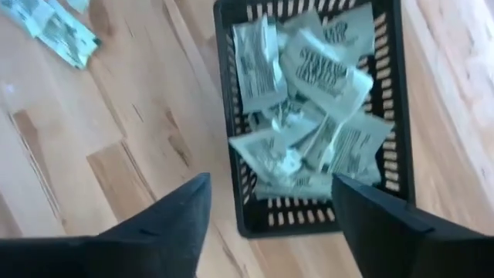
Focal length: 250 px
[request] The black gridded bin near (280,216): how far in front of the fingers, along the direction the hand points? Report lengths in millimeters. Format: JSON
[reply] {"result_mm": 51}
